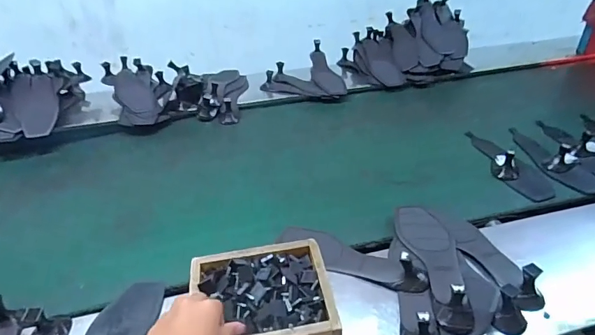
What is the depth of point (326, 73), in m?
1.135
